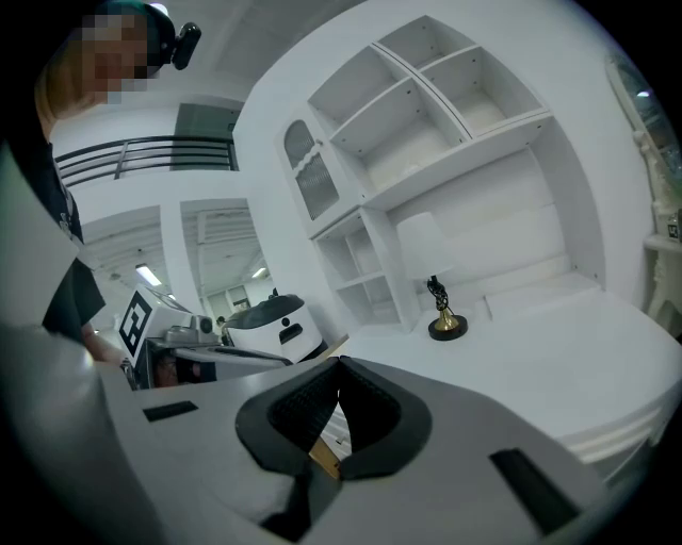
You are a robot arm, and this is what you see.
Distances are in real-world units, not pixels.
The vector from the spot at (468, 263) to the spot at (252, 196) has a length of two hundred ten centimetres.
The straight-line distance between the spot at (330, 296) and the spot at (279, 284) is seventy-two centimetres.
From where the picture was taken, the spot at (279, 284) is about one hundred fifty-nine centimetres away.
